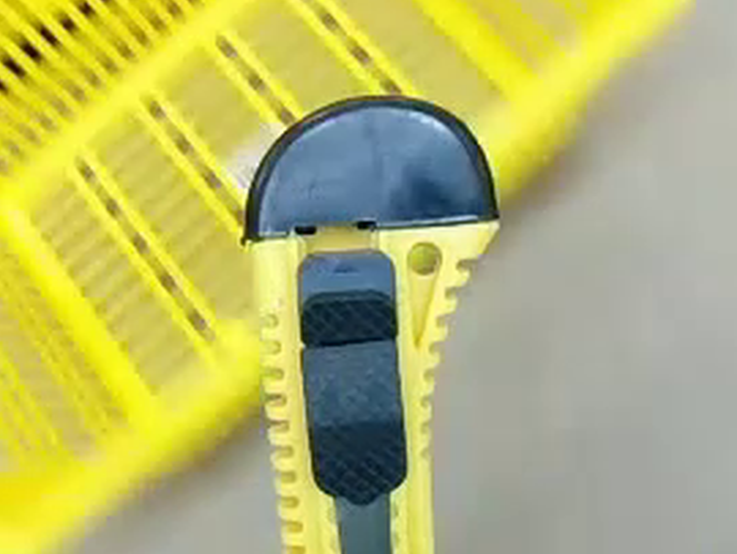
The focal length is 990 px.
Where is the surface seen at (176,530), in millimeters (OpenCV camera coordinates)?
(-103, 135, 510)

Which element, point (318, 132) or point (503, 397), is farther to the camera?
point (503, 397)

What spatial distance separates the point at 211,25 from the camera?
553 mm

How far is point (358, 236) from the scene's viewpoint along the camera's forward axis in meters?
0.135

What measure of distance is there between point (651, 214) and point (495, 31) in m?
0.124

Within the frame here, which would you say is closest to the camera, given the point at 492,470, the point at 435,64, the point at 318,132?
the point at 318,132

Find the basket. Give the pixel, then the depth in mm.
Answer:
(170, 208), 538 mm

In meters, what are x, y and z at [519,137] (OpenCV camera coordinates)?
(0.051, -0.047, 0.325)

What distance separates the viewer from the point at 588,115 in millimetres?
518

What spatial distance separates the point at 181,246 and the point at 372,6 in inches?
6.76

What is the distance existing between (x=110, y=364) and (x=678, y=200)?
316 millimetres

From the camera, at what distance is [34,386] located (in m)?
0.448

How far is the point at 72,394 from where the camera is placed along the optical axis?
0.473 metres

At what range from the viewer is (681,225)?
19.68 inches

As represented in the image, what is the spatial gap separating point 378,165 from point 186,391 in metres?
0.207

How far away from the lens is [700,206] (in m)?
0.500

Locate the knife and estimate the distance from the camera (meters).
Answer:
(358, 454), 0.134 meters

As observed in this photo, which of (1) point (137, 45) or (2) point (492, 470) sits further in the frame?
(1) point (137, 45)

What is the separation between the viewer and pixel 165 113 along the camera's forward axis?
55.0cm
